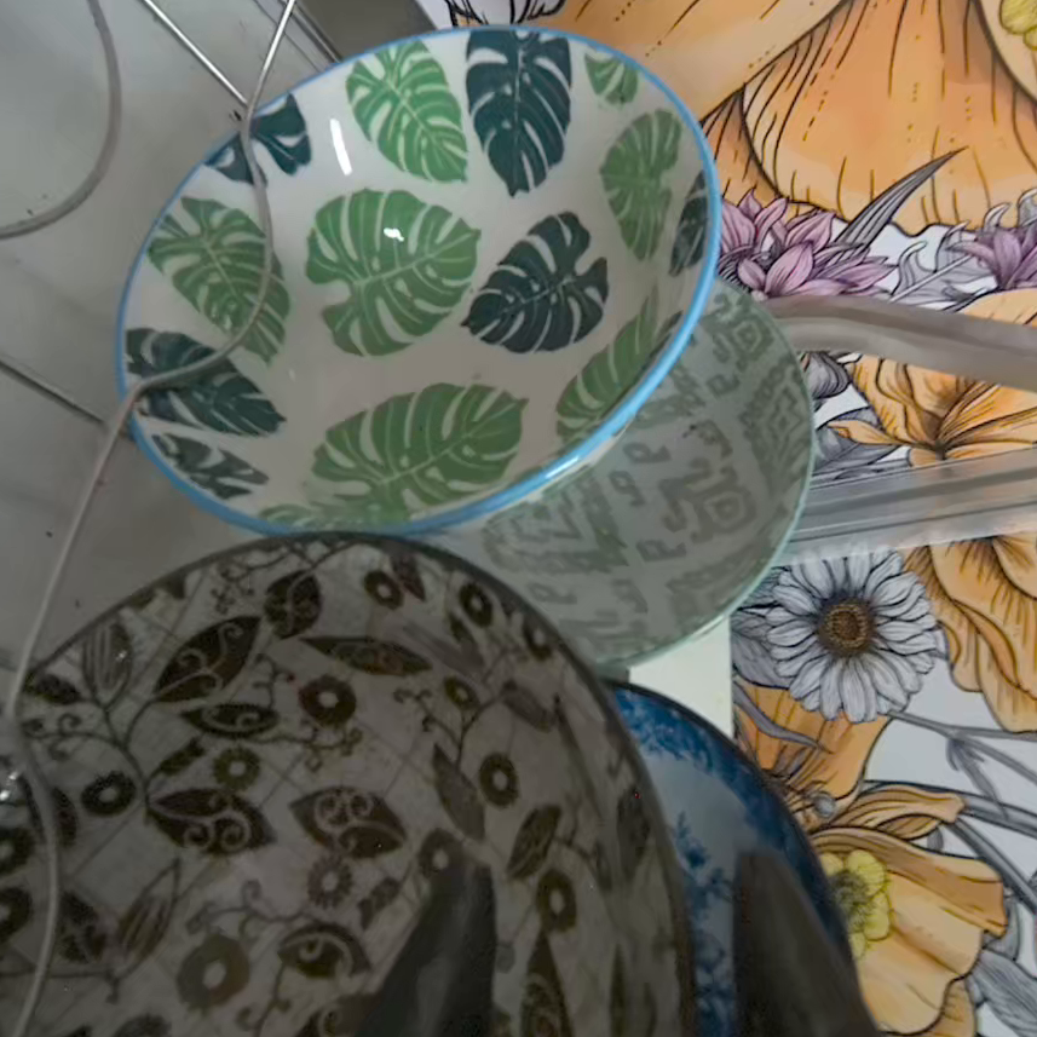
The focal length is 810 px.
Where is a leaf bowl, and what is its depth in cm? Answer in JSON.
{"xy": [414, 268], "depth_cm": 21.3}
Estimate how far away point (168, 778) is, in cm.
14.2
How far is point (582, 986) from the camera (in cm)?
11.5
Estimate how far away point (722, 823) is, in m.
0.178
